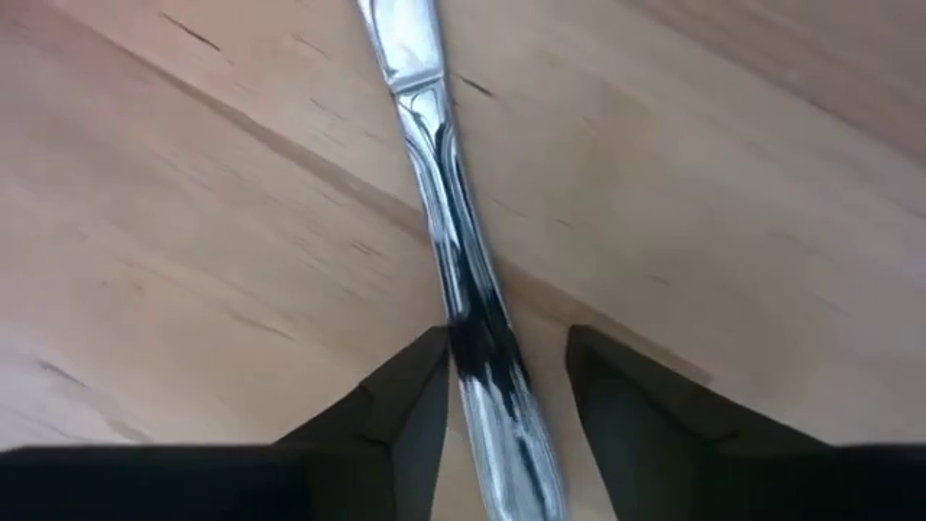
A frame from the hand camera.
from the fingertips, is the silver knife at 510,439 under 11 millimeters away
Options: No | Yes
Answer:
No
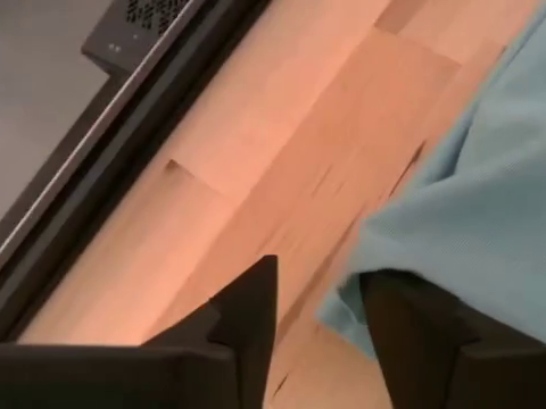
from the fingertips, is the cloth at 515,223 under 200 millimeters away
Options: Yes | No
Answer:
Yes
